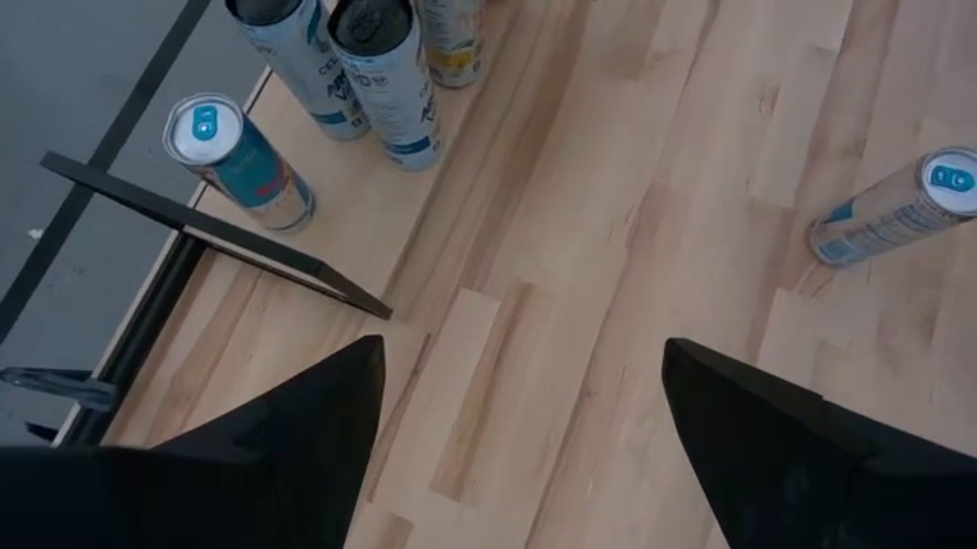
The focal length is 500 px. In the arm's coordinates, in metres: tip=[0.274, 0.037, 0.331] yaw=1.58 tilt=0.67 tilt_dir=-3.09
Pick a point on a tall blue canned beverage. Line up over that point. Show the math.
Tall blue canned beverage: at (374, 29)
Spot straight below the gripper: (518, 425)
Gap right in the image ≈ -0.087 m
Gap up in the image ≈ 0.224 m
Image right, in the arm's axes = (cos(yaw), sin(yaw)) = (cos(1.58), sin(1.58)) = (-0.009, 1.000)
Image up, in the arm's axes = (-sin(yaw), cos(yaw)) = (-1.000, -0.009)
Move = gap right × image right + gap up × image up = -0.087 × (-0.009, 1.000) + 0.224 × (-1.000, -0.009) = (-0.223, -0.089) m
Target = tip + move = (0.274, 0.037) + (-0.223, -0.089) = (0.051, -0.052) m
Length of the move = √((-0.223)² + (-0.089)²) = 0.240 m
Lined up before the move (within 0.02 m)? 0.240 ≥ 0.02, so no
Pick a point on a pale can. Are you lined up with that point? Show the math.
Pale can: at (463, 55)
Spot straight below the gripper: (518, 425)
Gap right in the image ≈ -0.044 m
Gap up in the image ≈ 0.303 m
Image right, in the arm's axes = (cos(yaw), sin(yaw)) = (cos(1.58), sin(1.58)) = (-0.009, 1.000)
Image up, in the arm's axes = (-sin(yaw), cos(yaw)) = (-1.000, -0.009)
Move = gap right × image right + gap up × image up = -0.044 × (-0.009, 1.000) + 0.303 × (-1.000, -0.009) = (-0.303, -0.047) m
Target = tip + move = (0.274, 0.037) + (-0.303, -0.047) = (-0.029, -0.010) m
Length of the move = √((-0.303)² + (-0.047)²) = 0.307 m
Lined up (within 0.02 m)? 0.307 ≥ 0.02, so no
